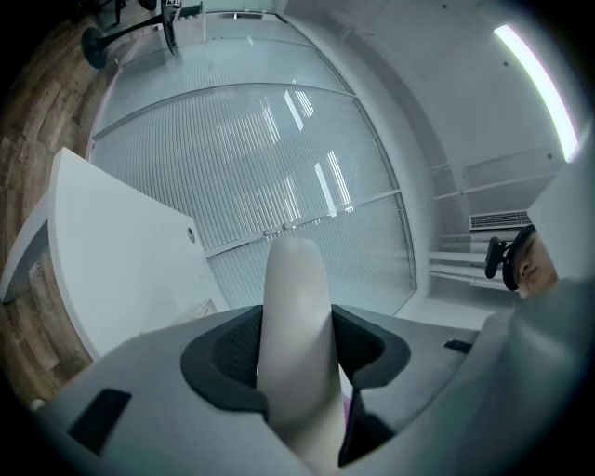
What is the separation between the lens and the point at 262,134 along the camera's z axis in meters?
0.72

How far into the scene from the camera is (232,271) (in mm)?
662

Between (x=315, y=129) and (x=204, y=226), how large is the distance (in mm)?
953

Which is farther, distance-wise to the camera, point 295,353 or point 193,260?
point 193,260

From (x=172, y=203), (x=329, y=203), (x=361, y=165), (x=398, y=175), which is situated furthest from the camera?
(x=398, y=175)

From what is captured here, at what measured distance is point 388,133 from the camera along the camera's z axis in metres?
1.16

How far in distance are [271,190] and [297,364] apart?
756mm

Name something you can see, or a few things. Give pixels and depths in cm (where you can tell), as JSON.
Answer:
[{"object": "cream handset", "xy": [296, 308], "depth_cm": 8.9}, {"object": "glass wall", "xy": [280, 140]}]

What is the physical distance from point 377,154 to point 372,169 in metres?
0.23

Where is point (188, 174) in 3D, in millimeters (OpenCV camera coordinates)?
(-565, -320, 575)

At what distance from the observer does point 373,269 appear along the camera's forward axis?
0.98 meters

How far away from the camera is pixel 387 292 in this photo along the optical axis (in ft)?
3.44

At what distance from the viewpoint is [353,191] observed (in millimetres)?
940

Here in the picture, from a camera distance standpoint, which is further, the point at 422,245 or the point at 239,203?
the point at 422,245

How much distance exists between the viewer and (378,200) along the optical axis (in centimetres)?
104.4

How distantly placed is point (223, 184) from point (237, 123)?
415mm

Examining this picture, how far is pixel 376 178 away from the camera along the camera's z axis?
105.5 centimetres

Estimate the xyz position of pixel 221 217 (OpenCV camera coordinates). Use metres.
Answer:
(-0.379, -0.097, 0.637)
